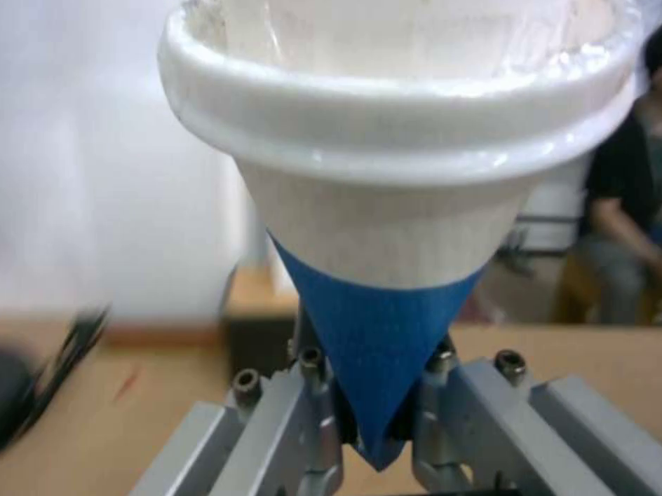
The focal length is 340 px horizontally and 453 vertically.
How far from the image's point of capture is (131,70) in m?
0.368

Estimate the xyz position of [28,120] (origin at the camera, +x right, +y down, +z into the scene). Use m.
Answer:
(-0.326, -0.103, 0.370)

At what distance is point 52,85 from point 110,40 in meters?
0.073

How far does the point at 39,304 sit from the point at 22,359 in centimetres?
5.1

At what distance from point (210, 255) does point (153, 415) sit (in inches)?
5.82

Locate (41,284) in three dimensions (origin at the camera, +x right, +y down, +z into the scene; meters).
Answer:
(-0.351, 0.034, 0.415)

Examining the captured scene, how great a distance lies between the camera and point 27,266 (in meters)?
0.409

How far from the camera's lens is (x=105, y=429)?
0.359 m

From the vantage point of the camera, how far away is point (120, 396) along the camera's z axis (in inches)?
15.56

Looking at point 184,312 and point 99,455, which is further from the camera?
point 184,312

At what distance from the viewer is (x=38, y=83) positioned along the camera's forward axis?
361 mm

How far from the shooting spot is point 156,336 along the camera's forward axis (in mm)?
485

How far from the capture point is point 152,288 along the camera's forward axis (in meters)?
0.425

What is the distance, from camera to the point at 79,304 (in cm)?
42.4

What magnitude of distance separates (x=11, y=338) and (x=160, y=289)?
0.627 feet

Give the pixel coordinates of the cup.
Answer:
[388, 207]
